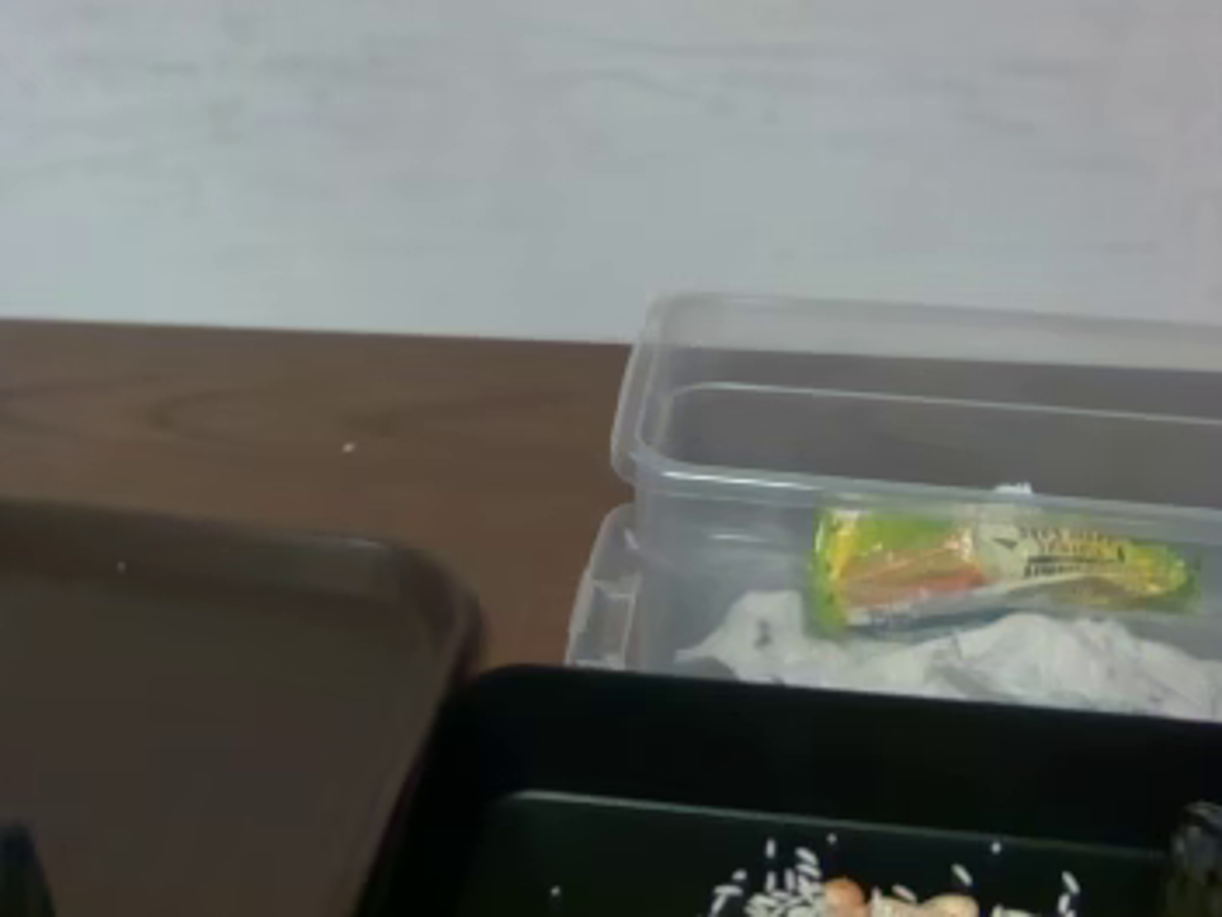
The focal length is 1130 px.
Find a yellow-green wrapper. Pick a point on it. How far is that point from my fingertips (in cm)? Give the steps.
Where the fingertips would meet: pixel (577, 915), depth ≈ 9.5 cm
Yellow-green wrapper: pixel (911, 571), depth ≈ 37.5 cm
Ahead = object depth − fingertip depth = 37.5 − 9.5 = 28.0 cm
Right of the fingertips ≈ 11.1 cm
Down from the fingertips ≈ -1.2 cm
Total distance = √(ahead² + right² + down²) = √(28.0² + 11.1² + (-1.2)²) = 30.1 cm
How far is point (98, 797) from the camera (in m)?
0.323
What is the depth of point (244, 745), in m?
0.342
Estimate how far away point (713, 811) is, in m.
0.324
